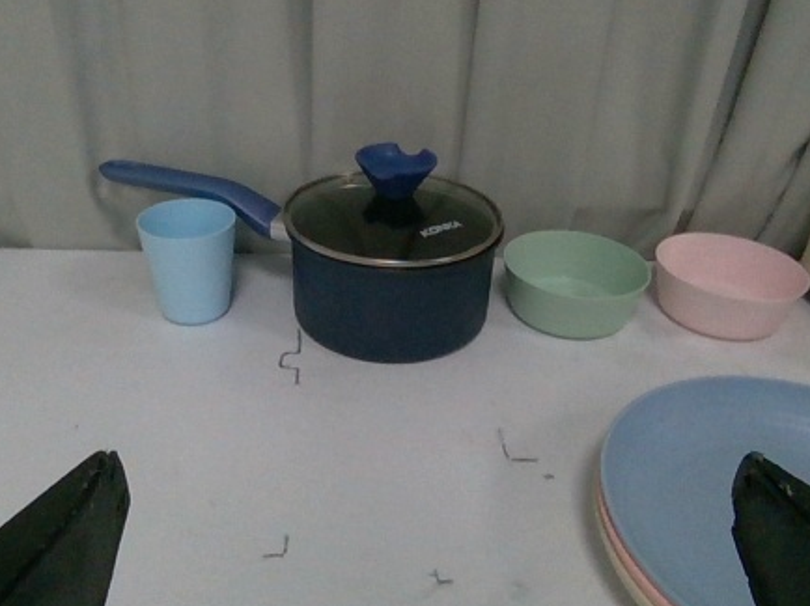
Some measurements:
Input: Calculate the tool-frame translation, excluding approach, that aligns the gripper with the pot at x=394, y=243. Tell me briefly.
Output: Shift 26 mm to the right and 159 mm down.
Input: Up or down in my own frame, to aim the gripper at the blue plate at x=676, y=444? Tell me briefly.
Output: It's down.
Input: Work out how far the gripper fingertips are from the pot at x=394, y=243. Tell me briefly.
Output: Close to 433 mm.
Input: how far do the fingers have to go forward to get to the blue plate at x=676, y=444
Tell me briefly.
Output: 278 mm from the fingertips.
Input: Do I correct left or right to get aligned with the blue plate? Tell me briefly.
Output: Right, judging by the image.
